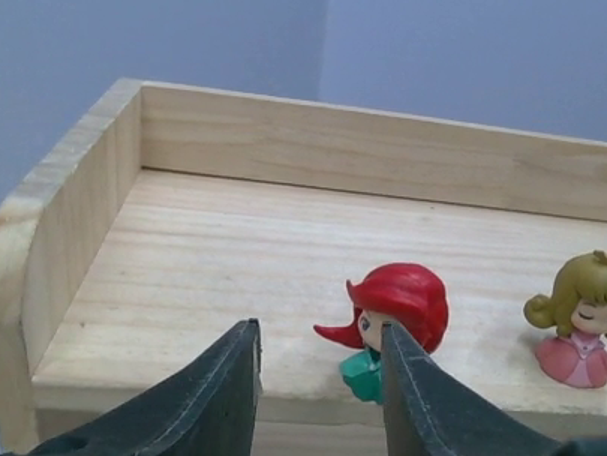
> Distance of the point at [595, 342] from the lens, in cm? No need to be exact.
24
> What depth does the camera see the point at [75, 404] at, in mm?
212
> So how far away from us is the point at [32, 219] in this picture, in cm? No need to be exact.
20
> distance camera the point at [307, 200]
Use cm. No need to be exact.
36
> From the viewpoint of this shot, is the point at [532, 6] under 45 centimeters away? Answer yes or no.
No.
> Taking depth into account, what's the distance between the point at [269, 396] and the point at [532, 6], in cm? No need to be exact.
61
